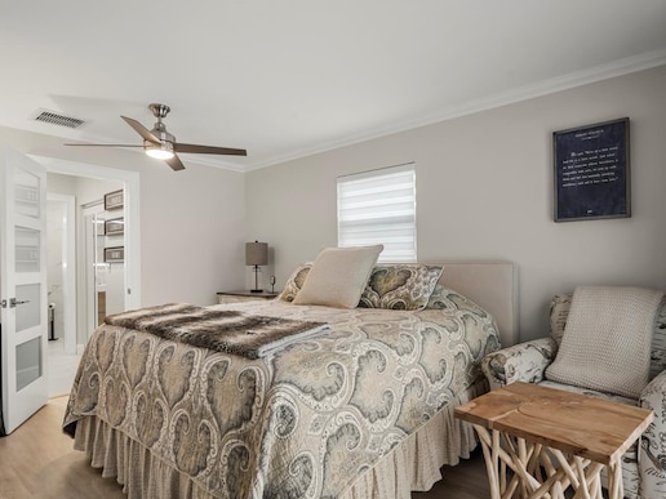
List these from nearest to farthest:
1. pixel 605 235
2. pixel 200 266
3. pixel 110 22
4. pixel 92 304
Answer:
pixel 110 22
pixel 605 235
pixel 200 266
pixel 92 304

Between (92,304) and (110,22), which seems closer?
(110,22)

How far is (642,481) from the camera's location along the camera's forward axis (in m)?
1.61

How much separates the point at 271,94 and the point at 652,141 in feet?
8.29

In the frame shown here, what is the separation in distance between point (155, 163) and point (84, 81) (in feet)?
5.38

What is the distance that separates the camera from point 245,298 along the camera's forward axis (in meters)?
4.38

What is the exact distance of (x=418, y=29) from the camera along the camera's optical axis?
2112mm

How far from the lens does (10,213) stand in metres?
3.05

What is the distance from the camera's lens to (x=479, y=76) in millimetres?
2681

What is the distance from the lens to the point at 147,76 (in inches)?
105

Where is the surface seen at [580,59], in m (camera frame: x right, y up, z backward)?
(1.54, 1.18, -2.43)

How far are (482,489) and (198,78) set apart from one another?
2.96 m

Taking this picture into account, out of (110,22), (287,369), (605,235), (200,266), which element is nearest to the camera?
(287,369)

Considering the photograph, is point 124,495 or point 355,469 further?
point 124,495

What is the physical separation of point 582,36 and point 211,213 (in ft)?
13.1

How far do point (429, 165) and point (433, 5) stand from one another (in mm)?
1637

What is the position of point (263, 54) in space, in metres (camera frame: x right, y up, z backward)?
(-0.40, 1.14, -2.40)

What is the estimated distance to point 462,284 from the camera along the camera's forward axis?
310 cm

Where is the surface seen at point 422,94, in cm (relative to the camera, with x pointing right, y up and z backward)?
(67, 116, -299)

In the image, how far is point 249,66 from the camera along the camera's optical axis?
100 inches

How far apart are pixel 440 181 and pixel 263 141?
186cm

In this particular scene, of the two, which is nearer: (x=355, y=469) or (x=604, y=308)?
(x=355, y=469)

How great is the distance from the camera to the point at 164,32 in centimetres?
217
